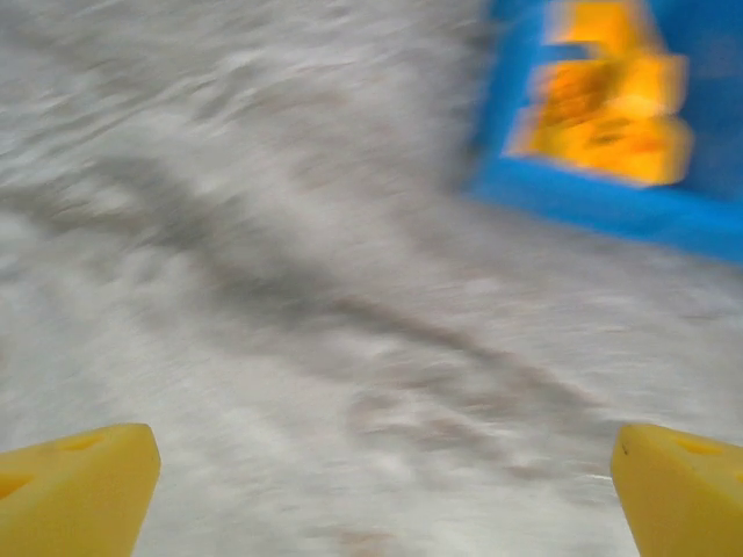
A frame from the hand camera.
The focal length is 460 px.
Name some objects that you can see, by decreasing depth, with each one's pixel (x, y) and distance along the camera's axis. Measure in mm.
- yellow plastic object: [614, 29]; 359 mm
- yellow plastic object: [571, 92]; 311 mm
- yellow plastic object: [525, 139]; 295 mm
- yellow plastic object: [651, 85]; 294 mm
- yellow plastic object: [655, 151]; 290 mm
- blue plastic bin: [702, 214]; 251 mm

